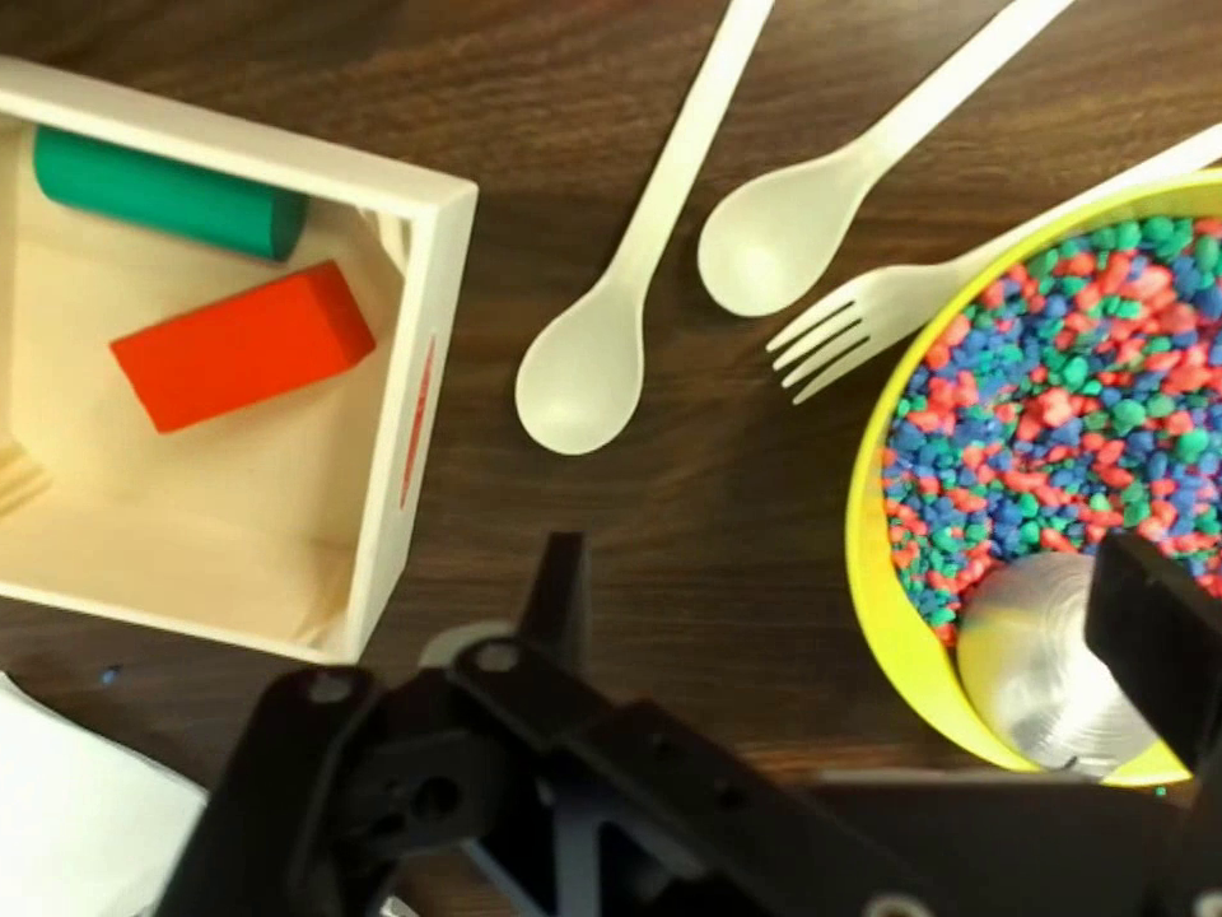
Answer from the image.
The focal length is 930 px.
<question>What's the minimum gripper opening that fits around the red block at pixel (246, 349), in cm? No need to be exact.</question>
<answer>3 centimetres.</answer>
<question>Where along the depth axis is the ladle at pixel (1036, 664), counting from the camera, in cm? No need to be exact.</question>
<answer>27 centimetres.</answer>
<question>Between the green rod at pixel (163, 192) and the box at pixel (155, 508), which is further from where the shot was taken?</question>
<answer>The box.</answer>
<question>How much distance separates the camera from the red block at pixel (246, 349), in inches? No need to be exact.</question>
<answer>10 inches.</answer>
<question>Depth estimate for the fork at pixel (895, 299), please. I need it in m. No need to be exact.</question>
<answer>0.29 metres.</answer>
